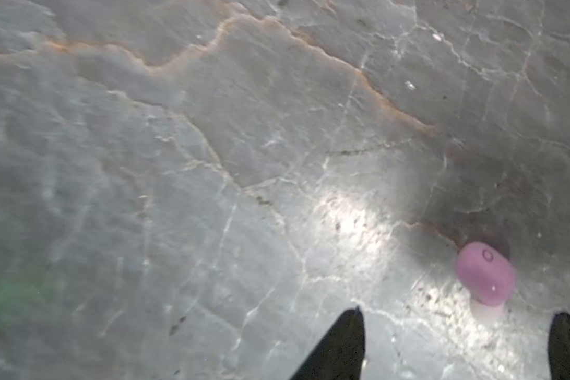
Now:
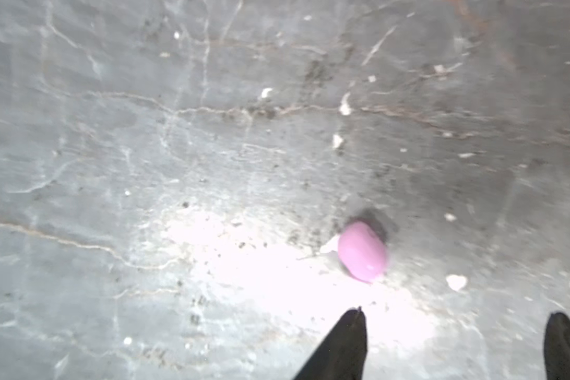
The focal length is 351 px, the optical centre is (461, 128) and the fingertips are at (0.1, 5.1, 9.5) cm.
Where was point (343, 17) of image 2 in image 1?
out of view
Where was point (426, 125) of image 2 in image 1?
out of view
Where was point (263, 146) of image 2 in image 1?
out of view
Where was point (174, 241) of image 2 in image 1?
[563, 290]
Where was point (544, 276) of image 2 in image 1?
out of view
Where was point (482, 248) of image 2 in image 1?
out of view
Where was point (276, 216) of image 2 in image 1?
out of view
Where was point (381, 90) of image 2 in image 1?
out of view
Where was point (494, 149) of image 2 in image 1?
out of view
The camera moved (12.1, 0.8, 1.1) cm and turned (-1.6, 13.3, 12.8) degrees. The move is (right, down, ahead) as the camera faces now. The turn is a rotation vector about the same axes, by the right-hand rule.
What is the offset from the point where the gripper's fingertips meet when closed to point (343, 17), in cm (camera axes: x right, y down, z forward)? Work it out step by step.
In image 1: out of view, so can't triangulate
Depth ≈ 13.3 cm
Right of the camera ≈ -4.5 cm
Down from the camera ≈ -3.9 cm
Offset = (right, down, depth) - fingertips = (-4.5, -3.9, 13.3) - (0.1, 5.1, 9.5) = (-4.6, -9.0, 3.8) cm
Between the fingers? no
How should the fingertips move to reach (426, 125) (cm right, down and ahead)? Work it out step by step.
In image 1: out of view, so can't triangulate
Depth ≈ 14.4 cm
Right of the camera = (x - centre x) · depth / focal length = (426 - 461) · 14.4 / 351 = -1.4 cm
Down from the camera = (y - centre y) · depth / focal length = (125 - 128) · 14.4 / 351 = -0.1 cm
Offset = (right, down, depth) - fingertips = (-1.4, -0.1, 14.4) - (0.1, 5.1, 9.5) = (-1.5, -5.2, 4.9) cm
Between the fingers? no
